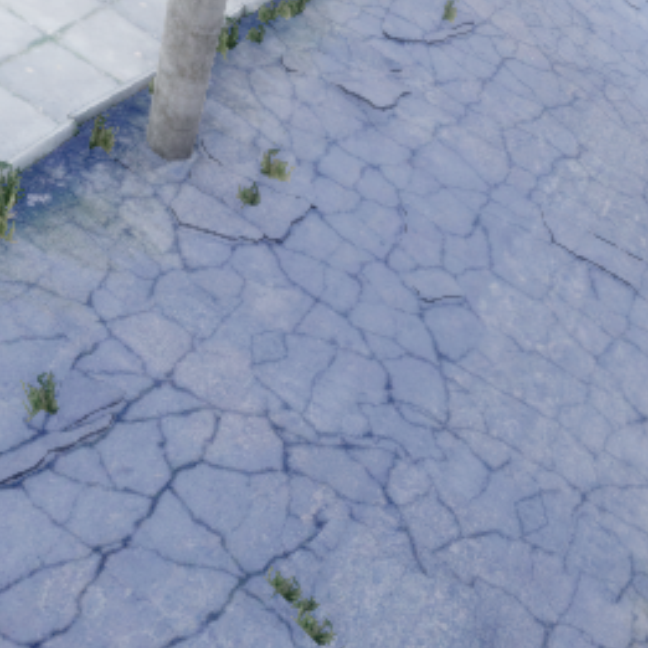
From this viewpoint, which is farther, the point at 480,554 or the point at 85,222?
the point at 85,222

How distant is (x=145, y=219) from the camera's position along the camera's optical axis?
27.6ft

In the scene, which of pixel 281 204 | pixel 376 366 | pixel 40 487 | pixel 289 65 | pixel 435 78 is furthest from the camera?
pixel 435 78

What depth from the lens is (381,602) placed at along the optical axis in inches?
257

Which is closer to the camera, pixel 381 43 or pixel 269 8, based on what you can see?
pixel 269 8

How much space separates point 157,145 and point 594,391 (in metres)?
5.51

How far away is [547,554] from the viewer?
290 inches

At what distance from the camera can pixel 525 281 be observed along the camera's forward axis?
973cm

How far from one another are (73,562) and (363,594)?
2.30m

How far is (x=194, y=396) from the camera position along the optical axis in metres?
7.32

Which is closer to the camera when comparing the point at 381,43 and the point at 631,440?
the point at 631,440

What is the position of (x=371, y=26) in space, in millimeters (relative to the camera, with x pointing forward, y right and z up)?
(12013, 764, 4172)

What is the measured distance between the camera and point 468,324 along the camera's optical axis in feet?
29.4

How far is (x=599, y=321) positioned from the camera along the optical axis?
31.9 ft

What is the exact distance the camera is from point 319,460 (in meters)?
7.28

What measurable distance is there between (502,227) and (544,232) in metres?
0.67

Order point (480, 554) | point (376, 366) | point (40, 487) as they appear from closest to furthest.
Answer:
point (40, 487)
point (480, 554)
point (376, 366)

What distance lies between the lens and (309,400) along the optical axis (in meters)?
7.65

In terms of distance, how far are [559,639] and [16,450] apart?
16.2 feet

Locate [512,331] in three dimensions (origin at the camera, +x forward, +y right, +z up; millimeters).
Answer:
(9124, 2231, -116)

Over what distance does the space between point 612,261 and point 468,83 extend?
3.50 m

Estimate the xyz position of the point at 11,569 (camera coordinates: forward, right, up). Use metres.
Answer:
(5.94, -2.24, -1.82)

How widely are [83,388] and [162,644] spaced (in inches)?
89.8
